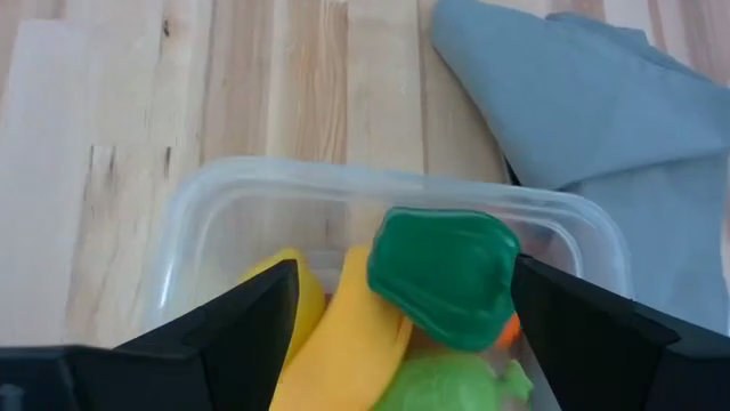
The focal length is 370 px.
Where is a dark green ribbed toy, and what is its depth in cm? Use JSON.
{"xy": [445, 251], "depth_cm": 12.1}
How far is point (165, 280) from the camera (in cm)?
11.7
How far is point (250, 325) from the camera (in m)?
0.07
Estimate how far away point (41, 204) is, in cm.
17.8
